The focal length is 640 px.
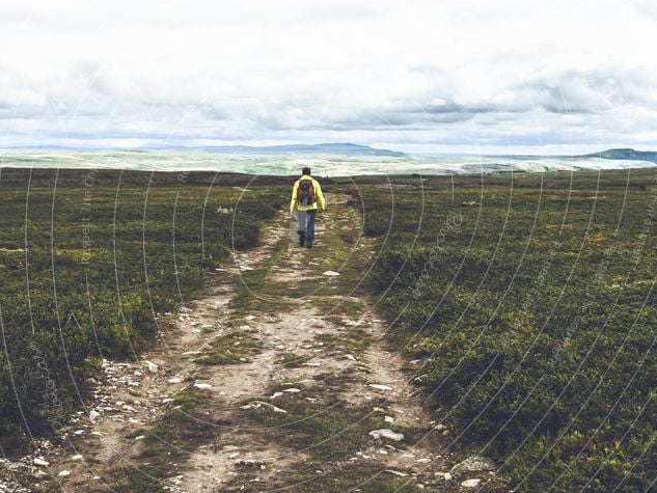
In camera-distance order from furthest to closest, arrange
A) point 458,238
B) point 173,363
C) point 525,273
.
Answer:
point 458,238 → point 525,273 → point 173,363

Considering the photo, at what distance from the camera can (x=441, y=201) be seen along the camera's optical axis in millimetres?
55257

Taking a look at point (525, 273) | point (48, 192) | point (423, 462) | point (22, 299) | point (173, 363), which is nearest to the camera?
point (423, 462)

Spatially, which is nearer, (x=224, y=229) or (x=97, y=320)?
(x=97, y=320)

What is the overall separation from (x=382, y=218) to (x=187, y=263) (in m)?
18.4

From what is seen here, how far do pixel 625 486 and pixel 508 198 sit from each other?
5511 cm

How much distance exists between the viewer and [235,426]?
9.80m

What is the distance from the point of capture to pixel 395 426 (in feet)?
32.9

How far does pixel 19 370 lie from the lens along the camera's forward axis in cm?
1048

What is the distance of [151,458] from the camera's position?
8628mm

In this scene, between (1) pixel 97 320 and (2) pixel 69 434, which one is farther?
(1) pixel 97 320

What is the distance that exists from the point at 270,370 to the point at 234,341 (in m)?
2.21

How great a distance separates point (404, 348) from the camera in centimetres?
1420

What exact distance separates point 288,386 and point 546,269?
1256cm

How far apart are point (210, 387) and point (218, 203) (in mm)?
36059

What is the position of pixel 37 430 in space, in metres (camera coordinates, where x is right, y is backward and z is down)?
(-4.33, -9.24, 2.74)

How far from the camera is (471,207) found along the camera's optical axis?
47.6 metres

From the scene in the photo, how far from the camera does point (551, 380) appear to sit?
10586 millimetres

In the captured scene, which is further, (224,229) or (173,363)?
(224,229)

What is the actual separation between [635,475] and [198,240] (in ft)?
74.5

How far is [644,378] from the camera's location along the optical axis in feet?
34.0

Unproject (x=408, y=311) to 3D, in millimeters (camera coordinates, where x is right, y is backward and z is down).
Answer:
(2022, -16218, 1661)

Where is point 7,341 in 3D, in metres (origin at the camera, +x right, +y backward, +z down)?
(-6.07, -11.73, 1.81)
